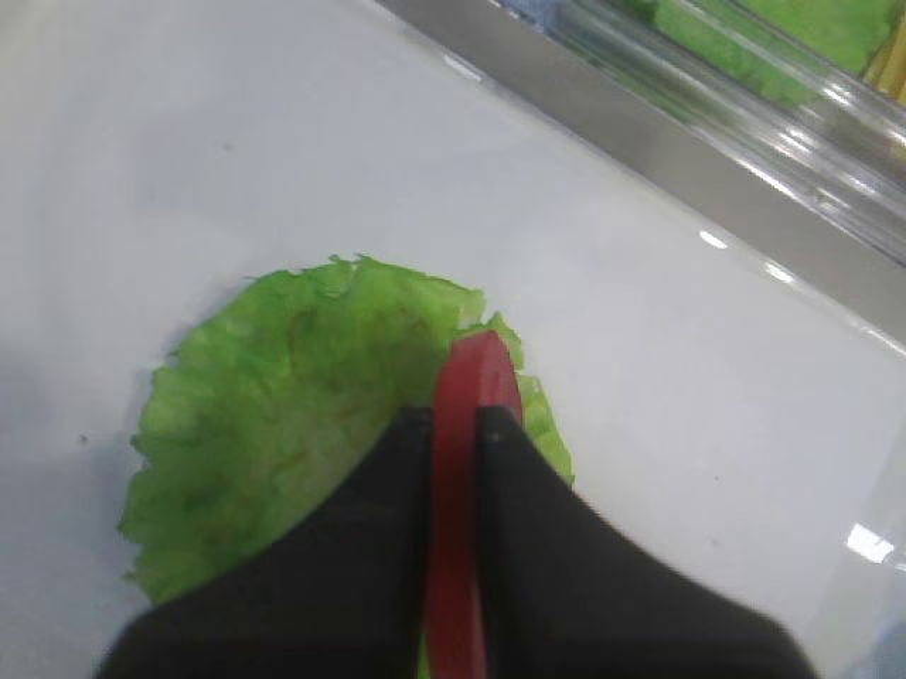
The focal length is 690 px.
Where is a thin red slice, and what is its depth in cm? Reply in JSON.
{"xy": [476, 375], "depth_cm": 13.7}
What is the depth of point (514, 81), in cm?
22.1
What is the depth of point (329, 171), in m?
0.21
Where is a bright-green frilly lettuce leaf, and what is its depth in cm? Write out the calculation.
Position in the image: (281, 389)
Endpoints: (126, 508), (449, 281)
Size in pixels = sqrt((449 - 126)^2 + (508 - 281)^2) = 395 px
Actual size: about 10.2 cm
Depth = focal length * actual size / size in pixels = 690 * 10.2 / 395 = 17.8 cm
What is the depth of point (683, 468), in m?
0.22
